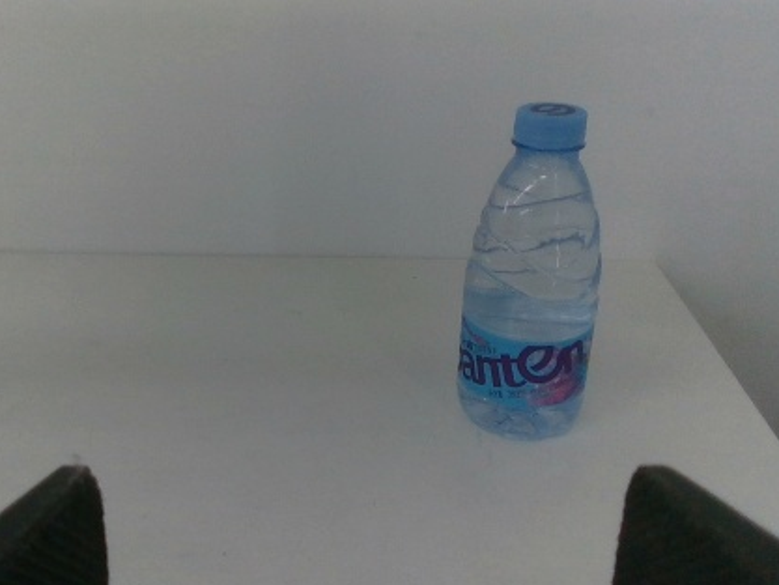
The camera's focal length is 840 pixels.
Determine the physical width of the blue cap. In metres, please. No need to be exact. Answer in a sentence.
The blue cap has a width of 0.03 metres.
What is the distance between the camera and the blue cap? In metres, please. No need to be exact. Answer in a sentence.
The camera sees the blue cap at a depth of 0.38 metres.
